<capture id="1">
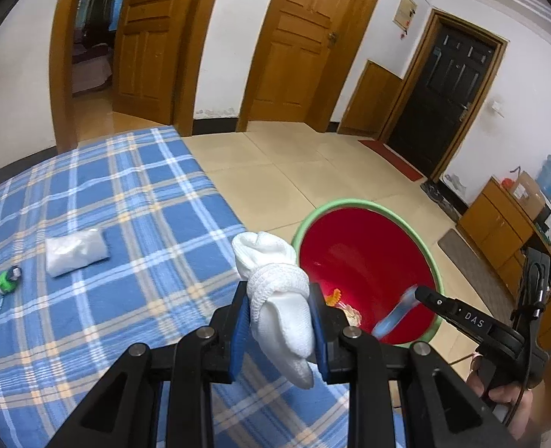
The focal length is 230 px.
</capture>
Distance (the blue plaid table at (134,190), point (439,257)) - 1.64 m
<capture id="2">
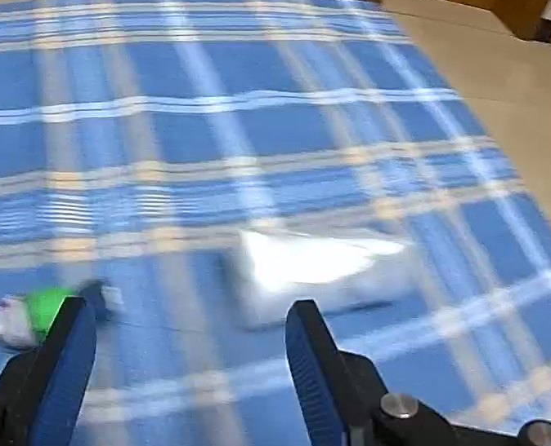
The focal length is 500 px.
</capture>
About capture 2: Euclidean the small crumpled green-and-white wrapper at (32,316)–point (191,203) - 0.09 m
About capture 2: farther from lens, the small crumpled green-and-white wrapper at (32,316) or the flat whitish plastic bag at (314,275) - the flat whitish plastic bag
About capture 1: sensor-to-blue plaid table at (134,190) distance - 0.24 m
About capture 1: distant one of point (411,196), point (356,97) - point (356,97)
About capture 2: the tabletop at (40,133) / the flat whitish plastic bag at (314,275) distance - 0.15 m
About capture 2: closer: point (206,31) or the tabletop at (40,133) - the tabletop at (40,133)
